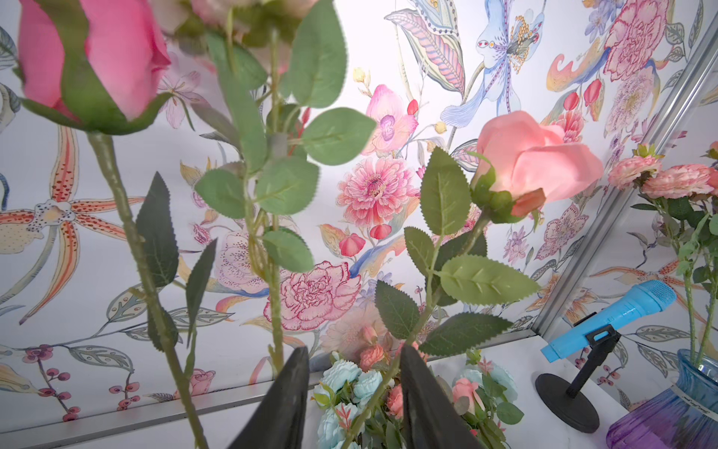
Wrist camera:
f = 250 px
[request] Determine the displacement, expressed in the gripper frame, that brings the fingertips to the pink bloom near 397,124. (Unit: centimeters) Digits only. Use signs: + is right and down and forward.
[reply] 5.9, -4.0, 30.7
